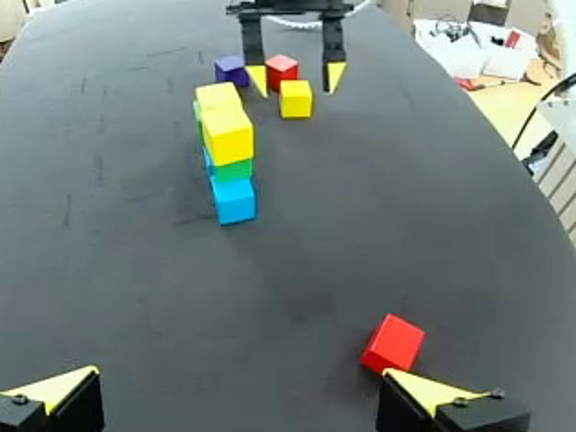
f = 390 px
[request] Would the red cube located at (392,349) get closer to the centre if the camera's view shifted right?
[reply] yes
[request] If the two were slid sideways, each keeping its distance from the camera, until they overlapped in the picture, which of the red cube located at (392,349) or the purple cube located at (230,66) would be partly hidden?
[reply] the purple cube
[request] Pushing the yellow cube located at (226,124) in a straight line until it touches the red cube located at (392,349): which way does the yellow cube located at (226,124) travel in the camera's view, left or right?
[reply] right
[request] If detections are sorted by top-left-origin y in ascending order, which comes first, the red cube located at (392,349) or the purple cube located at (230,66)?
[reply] the purple cube
